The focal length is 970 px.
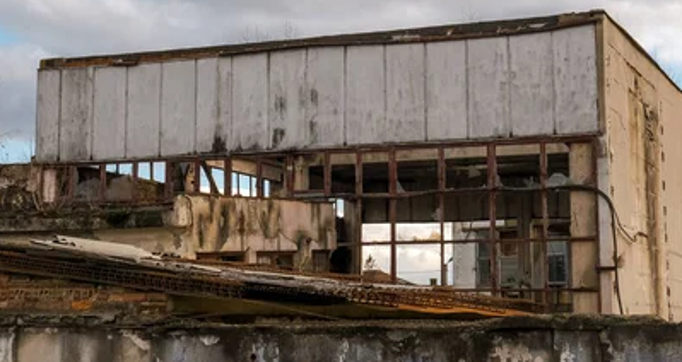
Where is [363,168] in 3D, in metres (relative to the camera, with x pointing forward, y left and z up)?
(19.00, -0.43, 0.25)

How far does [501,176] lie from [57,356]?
16.0m

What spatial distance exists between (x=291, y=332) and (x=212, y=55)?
1323 cm

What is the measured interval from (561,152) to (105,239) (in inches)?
341

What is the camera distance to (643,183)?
18025 mm

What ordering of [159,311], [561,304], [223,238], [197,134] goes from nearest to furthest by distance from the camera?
1. [159,311]
2. [223,238]
3. [561,304]
4. [197,134]

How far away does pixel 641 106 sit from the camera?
1834cm

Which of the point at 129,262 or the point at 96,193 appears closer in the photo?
the point at 129,262

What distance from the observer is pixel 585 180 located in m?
16.0

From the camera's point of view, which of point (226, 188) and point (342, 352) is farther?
point (226, 188)

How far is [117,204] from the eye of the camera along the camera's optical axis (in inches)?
693

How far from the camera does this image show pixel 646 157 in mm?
18492

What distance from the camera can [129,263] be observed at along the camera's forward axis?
709 centimetres

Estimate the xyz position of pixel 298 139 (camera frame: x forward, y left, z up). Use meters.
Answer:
(17.86, 0.79, 0.77)

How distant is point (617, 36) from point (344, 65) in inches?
191

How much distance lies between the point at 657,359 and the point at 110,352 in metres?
3.36

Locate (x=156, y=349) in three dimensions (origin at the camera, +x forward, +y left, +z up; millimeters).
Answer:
(6171, 1183, -1079)

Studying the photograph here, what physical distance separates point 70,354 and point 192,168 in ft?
40.3

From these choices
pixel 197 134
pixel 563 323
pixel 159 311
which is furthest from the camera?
pixel 197 134

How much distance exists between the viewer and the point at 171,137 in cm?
1861

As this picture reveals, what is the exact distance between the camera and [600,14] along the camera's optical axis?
1628 centimetres

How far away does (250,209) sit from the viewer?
1409cm
